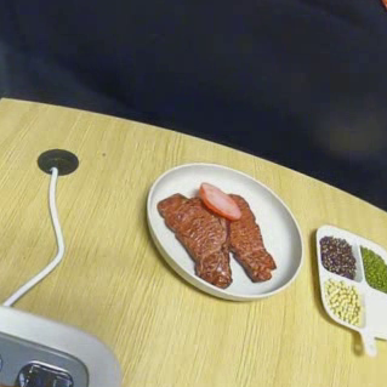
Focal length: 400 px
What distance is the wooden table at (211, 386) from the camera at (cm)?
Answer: ~35.5 centimetres
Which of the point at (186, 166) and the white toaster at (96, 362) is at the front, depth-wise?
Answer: the white toaster at (96, 362)
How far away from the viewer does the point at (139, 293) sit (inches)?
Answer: ~16.0 inches
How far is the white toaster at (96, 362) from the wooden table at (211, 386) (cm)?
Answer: ~21.5 centimetres
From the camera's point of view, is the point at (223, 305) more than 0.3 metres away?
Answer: yes
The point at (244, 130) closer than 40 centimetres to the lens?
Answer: no
